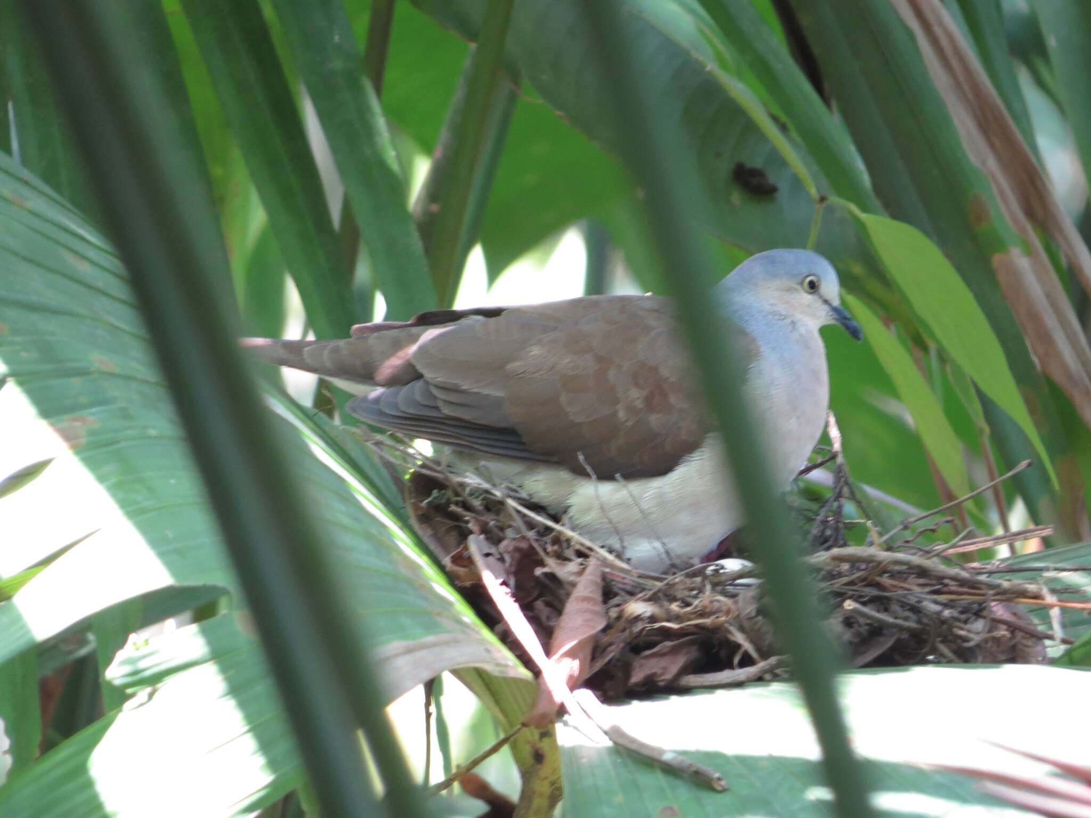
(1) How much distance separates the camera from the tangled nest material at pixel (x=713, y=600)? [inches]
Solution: Roughly 21.9 in from the viewpoint.
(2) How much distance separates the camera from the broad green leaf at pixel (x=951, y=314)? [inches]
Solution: Roughly 22.5 in from the viewpoint.
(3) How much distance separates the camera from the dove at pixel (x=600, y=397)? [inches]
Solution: Roughly 25.8 in from the viewpoint.
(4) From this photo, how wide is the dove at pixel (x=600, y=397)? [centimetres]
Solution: That'd be about 10.9 cm.
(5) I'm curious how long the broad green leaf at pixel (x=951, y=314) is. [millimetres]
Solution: Roughly 122 mm.
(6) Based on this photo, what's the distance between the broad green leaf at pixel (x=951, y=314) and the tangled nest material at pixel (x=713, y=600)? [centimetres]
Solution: About 14.1 cm.
